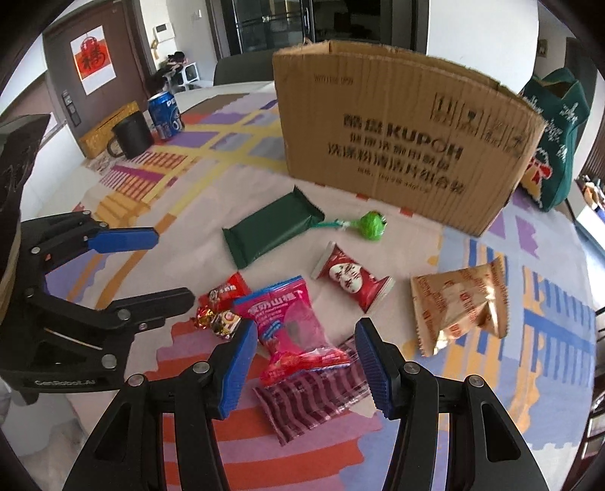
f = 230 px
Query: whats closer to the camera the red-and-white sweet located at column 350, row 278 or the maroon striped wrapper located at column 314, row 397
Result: the maroon striped wrapper
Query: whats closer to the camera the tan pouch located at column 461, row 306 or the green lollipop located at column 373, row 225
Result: the tan pouch
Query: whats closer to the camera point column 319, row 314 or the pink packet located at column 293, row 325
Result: the pink packet located at column 293, row 325
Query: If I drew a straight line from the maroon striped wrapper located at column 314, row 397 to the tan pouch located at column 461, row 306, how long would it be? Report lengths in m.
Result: 0.117 m
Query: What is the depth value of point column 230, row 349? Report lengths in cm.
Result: 8.8 cm
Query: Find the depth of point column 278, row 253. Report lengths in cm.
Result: 20.6 cm
